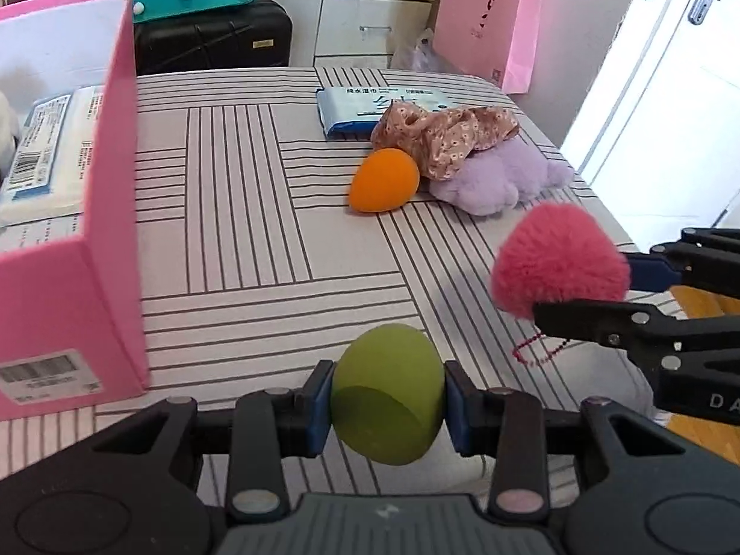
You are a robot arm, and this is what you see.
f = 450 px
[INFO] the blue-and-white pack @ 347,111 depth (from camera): 13.9 inches
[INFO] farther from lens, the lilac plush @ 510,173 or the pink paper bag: The pink paper bag
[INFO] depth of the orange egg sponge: 11.3 inches
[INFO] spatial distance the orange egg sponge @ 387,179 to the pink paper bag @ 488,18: 32.1 inches
